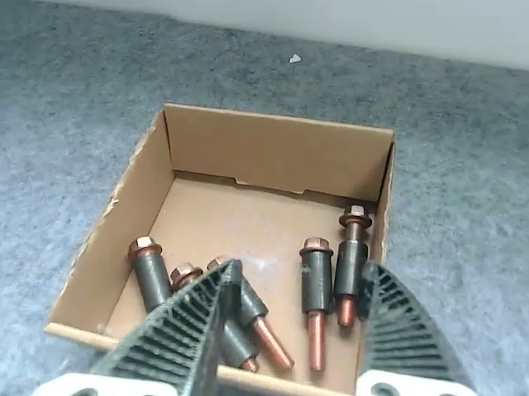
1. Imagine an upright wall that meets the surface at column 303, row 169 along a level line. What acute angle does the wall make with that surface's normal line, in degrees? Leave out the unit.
66
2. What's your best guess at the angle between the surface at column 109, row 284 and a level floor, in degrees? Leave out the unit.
88
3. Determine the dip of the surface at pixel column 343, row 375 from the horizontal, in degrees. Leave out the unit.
1
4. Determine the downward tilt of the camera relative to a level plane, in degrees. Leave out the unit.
57
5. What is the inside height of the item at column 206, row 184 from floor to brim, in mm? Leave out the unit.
51
